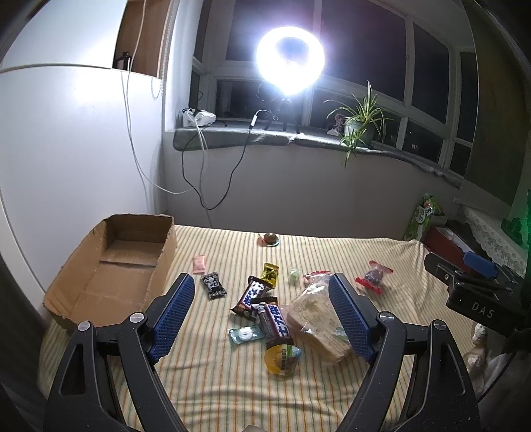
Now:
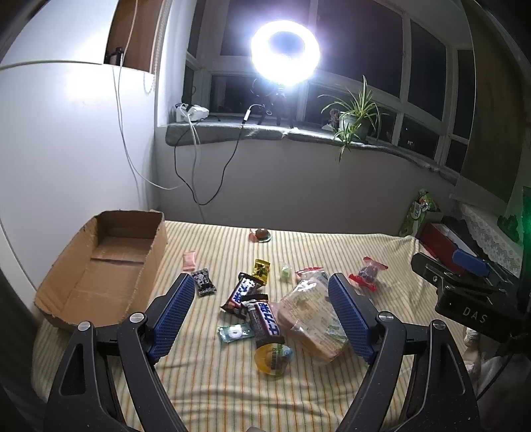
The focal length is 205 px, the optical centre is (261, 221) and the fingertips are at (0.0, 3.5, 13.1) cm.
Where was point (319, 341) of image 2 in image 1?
[328, 342]
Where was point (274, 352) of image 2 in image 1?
[284, 353]
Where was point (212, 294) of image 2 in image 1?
[223, 297]
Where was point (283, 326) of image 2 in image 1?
[292, 327]
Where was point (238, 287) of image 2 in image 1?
[248, 290]
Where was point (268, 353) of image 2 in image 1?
[278, 354]
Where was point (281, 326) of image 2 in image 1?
[291, 328]
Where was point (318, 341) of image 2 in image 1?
[327, 342]
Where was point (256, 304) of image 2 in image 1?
[266, 306]
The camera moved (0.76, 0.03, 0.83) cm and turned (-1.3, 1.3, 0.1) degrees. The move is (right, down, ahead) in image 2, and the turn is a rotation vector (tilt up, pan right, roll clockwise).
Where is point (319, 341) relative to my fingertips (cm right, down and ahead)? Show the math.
Same point in image 1: (328, 342)
Lens distortion: too large to triangulate
Estimated depth ~ 20.6 cm
Right of the camera ~ 6.9 cm
Down from the camera ~ 14.2 cm
From the fingertips = (right, down, depth) - fingertips = (6.9, 14.2, 20.6) - (0.0, 3.5, 13.1) = (6.9, 10.7, 7.5) cm
Is that point where the fingertips would close? no
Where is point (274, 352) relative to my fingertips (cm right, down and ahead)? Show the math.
Same point in image 1: (284, 353)
Lens distortion: too large to triangulate
Estimated depth ~ 20.0 cm
Right of the camera ~ 1.5 cm
Down from the camera ~ 15.1 cm
From the fingertips = (right, down, depth) - fingertips = (1.5, 15.1, 20.0) - (0.0, 3.5, 13.1) = (1.5, 11.6, 6.9) cm
Is that point where the fingertips would close? no
